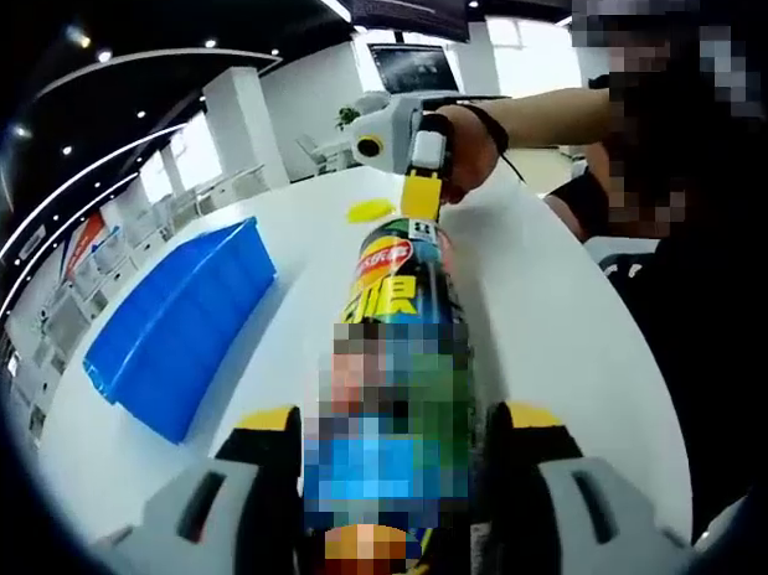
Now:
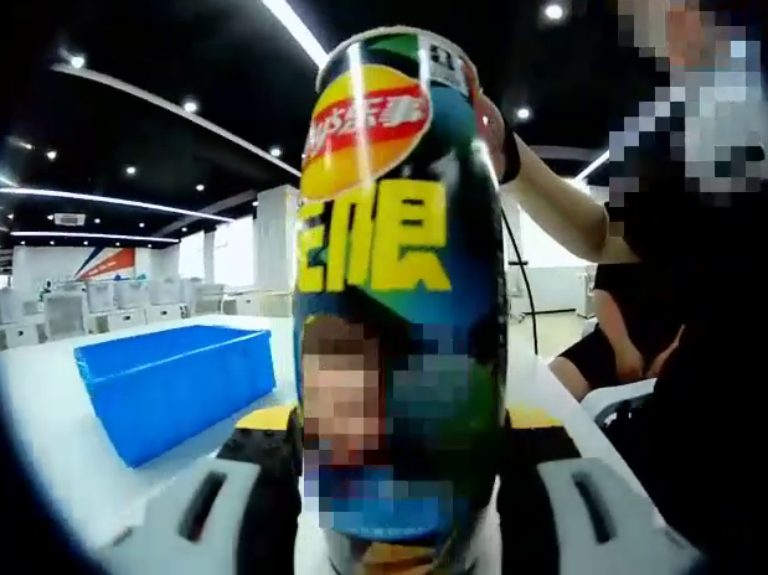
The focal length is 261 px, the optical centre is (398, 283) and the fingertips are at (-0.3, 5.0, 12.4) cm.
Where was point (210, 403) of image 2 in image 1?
[220, 323]
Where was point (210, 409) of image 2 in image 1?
[222, 330]
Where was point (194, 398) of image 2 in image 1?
[203, 328]
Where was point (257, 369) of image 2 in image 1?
[253, 263]
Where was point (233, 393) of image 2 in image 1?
[237, 300]
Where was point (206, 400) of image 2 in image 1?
[216, 323]
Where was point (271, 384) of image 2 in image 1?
[270, 272]
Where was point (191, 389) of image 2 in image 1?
[199, 321]
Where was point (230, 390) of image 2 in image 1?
[233, 299]
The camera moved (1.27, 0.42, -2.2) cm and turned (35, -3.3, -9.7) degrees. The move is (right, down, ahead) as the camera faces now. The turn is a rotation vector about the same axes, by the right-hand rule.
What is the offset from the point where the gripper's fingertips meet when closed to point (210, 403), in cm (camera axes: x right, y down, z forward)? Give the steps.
Same point in image 1: (220, 323)
Lens distortion: too large to triangulate
Estimated depth ≈ 17.2 cm
Right of the camera ≈ -17.2 cm
Down from the camera ≈ 10.9 cm
From the fingertips = (right, down, depth) - fingertips = (-17.2, 10.9, 17.2) - (-0.3, 5.0, 12.4) = (-16.9, 5.9, 4.8) cm
Would the fingertips close on that exact spot? no
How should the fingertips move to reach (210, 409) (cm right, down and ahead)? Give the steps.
Same point in image 1: (222, 330)
Lens distortion: too large to triangulate
Estimated depth ≈ 17.1 cm
Right of the camera ≈ -17.3 cm
Down from the camera ≈ 11.6 cm
From the fingertips = (right, down, depth) - fingertips = (-17.3, 11.6, 17.1) - (-0.3, 5.0, 12.4) = (-17.0, 6.6, 4.7) cm
Would the fingertips close on that exact spot? no
